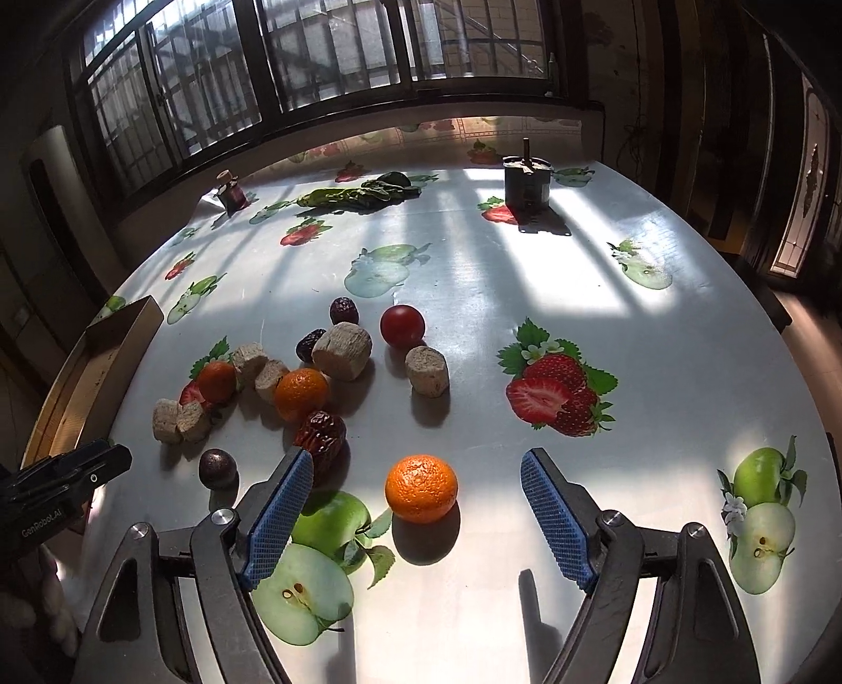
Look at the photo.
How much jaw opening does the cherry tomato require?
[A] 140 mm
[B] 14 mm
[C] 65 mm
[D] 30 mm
D
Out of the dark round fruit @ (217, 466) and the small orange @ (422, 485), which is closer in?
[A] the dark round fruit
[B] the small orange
B
